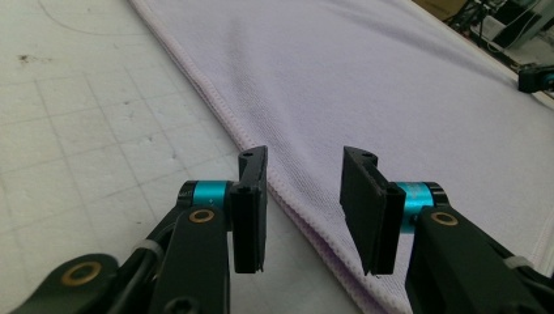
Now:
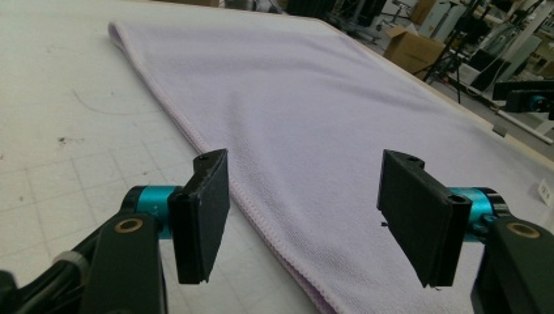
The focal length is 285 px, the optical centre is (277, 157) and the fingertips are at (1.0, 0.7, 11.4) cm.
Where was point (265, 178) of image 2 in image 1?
[269, 114]
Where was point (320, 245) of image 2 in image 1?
[330, 192]
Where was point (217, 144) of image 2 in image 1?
[213, 74]
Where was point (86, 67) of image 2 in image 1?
out of view
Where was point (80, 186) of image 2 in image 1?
[45, 112]
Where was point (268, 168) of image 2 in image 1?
[273, 103]
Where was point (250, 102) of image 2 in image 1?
[254, 30]
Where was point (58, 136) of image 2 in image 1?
[18, 54]
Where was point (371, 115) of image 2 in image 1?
[392, 56]
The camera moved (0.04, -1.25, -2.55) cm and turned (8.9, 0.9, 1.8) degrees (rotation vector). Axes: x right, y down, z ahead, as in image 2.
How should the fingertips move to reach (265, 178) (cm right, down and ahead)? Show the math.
In image 1: (269, 114)
Lens distortion: small
With the camera's turn undone = (269, 114) rotated by (-8.9, -0.9, -1.8) degrees = (264, 159)
Shift in y = 159 - 178 = -19 px
Pixels from centre = 159 - 157 = 2 px
Depth = (focal length * move down - pixels from centre * move ahead) / shift = (285 * (-1.25) - 2 * (-2.55)) / (-19) = (-356.25 - (-5.1)) / (-19) = -351.15 / (-19) = 18.5 cm
Right of the camera = (x - centre x) * depth / focal length = (265 - 277) * 18.5 / 285 = -0.8 cm
Down from the camera = (y - centre y) * depth / focal length = (178 - 157) * 18.5 / 285 = 1.4 cm
From the fingertips = (right, down, depth) - fingertips = (-0.8, 1.4, 18.5) - (1.0, 0.7, 11.4) = (-1.8, 0.7, 7.1) cm
Is that point where the fingertips would close? no
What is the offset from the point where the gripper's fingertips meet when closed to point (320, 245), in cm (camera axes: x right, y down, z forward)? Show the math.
In image 1: (330, 192)
Lens distortion: small
With the camera's turn undone = (330, 192) rotated by (-8.9, -0.9, -1.8) degrees = (329, 236)
Shift in x = 329 - 320 = 9 px, too small to triangulate
Depth by eye: about 16.7 cm
Right of the camera = (x - centre x) * depth / focal length = (320 - 277) * 16.7 / 285 = 2.5 cm
Down from the camera = (y - centre y) * depth / focal length = (245 - 157) * 16.7 / 285 = 5.2 cm
From the fingertips = (right, down, depth) - fingertips = (2.5, 5.2, 16.7) - (1.0, 0.7, 11.4) = (1.5, 4.5, 5.3) cm
Is that point where the fingertips would close? no
